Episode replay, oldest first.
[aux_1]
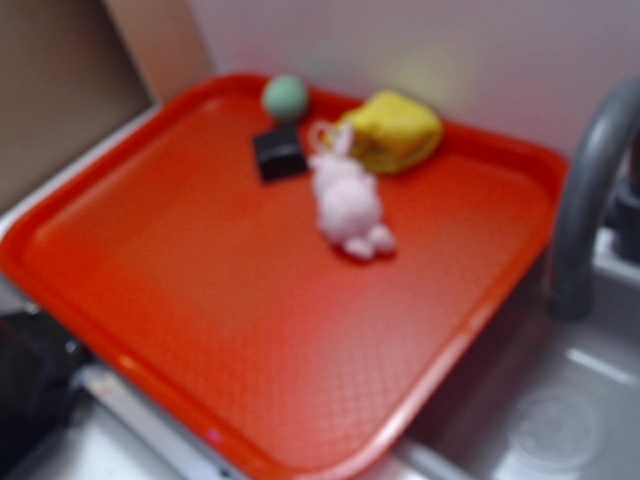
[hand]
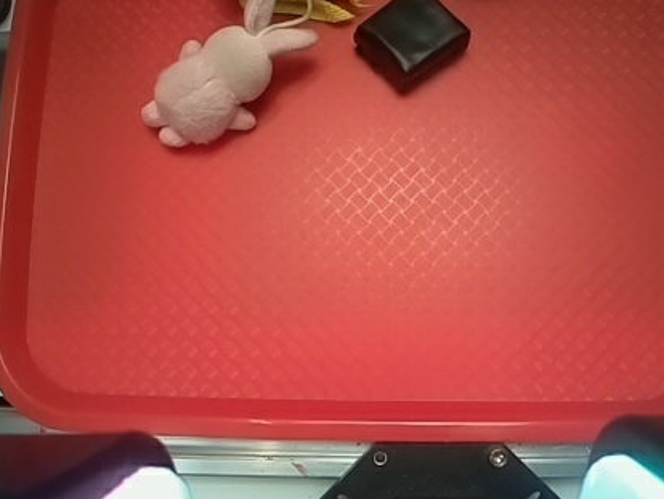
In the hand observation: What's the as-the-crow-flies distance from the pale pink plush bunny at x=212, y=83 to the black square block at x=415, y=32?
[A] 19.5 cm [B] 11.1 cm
B
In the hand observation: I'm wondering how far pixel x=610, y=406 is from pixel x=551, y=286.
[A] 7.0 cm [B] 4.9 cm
A
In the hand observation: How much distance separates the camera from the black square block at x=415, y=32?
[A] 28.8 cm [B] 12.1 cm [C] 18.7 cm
A
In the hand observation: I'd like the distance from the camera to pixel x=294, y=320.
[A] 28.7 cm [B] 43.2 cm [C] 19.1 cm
A
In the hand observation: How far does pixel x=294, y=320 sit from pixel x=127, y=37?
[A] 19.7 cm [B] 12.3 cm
A
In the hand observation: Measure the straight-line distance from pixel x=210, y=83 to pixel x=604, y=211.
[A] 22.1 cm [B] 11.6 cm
A
